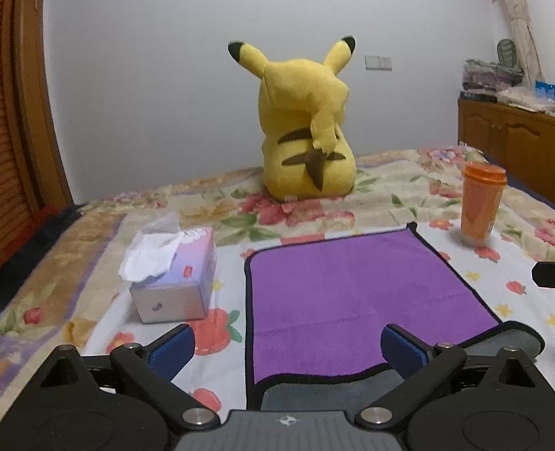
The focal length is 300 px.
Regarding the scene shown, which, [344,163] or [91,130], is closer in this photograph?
[344,163]

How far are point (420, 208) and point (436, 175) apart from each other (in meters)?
0.303

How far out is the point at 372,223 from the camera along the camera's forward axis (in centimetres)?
58.3

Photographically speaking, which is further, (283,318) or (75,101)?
(75,101)

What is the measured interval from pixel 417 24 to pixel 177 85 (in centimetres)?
147.6

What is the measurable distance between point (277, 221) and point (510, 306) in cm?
47.4

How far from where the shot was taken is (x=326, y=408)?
20.7 centimetres

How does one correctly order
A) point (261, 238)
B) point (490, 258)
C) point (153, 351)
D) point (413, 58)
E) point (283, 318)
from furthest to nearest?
point (413, 58) > point (261, 238) > point (490, 258) > point (283, 318) > point (153, 351)

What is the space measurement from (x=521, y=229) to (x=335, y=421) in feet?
2.208

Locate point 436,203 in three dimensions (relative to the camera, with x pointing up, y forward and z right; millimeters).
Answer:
(59, 648, 376)

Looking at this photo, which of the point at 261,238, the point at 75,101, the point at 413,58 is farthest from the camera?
the point at 413,58

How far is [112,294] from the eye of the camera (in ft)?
1.405

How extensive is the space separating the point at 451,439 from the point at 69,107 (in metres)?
2.017

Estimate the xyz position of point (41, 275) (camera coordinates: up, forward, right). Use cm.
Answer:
(-8.4, 46.0, -47.5)

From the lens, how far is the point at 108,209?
78.0 cm

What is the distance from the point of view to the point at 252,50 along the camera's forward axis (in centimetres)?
73.5

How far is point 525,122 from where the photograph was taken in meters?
1.099

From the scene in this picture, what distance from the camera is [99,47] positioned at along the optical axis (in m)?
1.284

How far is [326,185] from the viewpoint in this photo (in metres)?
0.693

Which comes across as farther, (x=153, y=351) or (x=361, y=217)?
(x=361, y=217)

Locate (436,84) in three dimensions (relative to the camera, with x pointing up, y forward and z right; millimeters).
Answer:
(934, 1593, 993)

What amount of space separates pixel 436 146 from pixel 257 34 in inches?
52.03

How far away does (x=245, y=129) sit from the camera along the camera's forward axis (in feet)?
5.315
